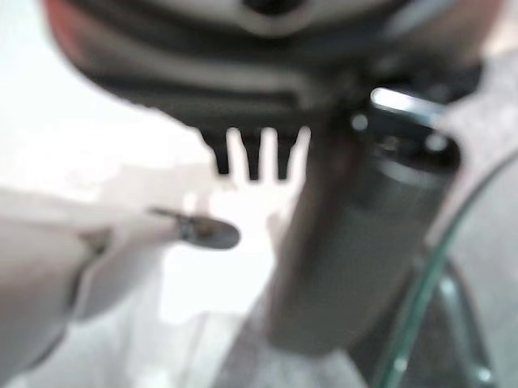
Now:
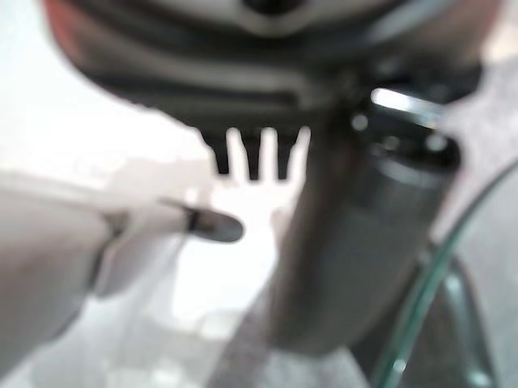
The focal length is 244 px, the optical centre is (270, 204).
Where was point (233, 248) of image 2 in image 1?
[229, 254]
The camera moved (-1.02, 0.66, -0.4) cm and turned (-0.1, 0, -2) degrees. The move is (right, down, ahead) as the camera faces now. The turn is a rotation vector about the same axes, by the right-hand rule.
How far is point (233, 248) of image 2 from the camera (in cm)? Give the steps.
In image 1: (229, 254)
Lens distortion: small
Corrected for the turn = (229, 254) rotated by (0.1, 0, 2) degrees = (227, 252)
Disparity in x = 227 - 233 = -6 px, too small to triangulate
Estimated depth: about 50.3 cm
